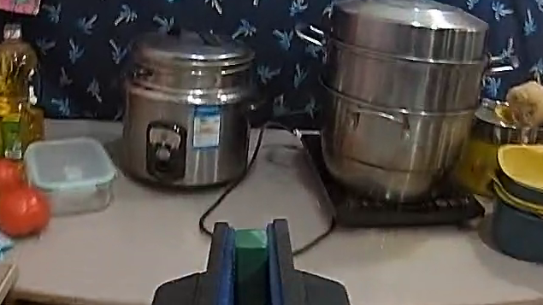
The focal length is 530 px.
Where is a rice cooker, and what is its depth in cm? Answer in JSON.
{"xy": [185, 118], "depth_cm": 88.9}
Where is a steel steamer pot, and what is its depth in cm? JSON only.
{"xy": [408, 101], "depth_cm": 79.8}
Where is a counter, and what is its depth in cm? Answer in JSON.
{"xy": [378, 263], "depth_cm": 76.8}
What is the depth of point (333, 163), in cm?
91.0
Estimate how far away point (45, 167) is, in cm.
84.7
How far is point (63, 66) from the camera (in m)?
1.20
